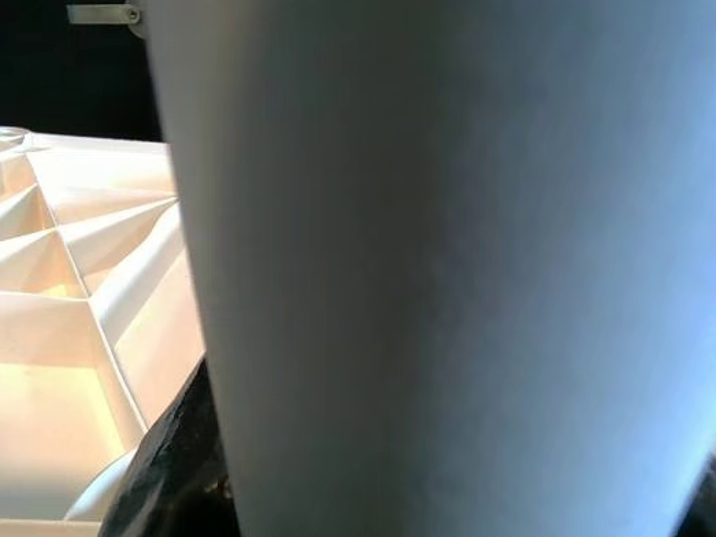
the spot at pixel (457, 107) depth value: 4 cm
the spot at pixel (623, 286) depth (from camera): 5 cm
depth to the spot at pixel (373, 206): 5 cm
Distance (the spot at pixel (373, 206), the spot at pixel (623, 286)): 2 cm
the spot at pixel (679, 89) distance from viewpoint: 4 cm
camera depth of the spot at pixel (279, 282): 5 cm
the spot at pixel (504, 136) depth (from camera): 4 cm
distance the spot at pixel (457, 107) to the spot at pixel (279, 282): 2 cm
